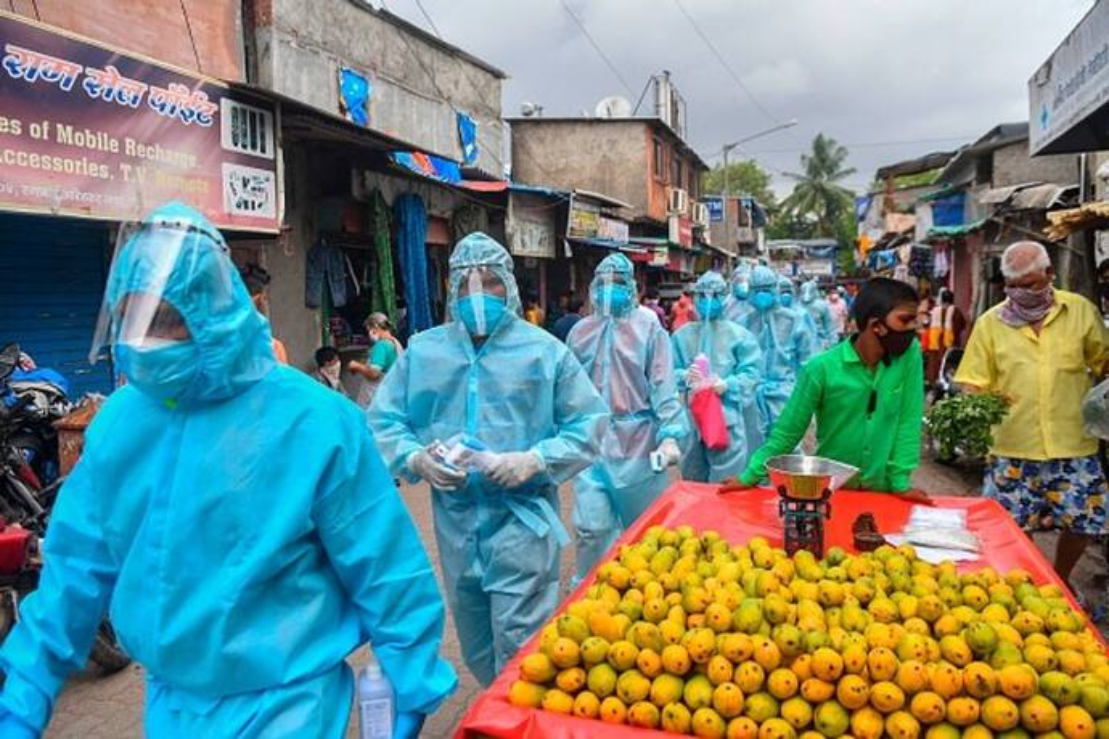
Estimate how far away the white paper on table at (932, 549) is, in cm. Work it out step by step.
Opposite edges: (888, 543), (978, 543)
Real size ≈ 30.8 cm
Apparent size = 978 − 888 = 90 px
Focal length ≈ 880 px
Distance = focal length × real size / apparent size = 880 × 30.8 / 90 = 301.2 cm
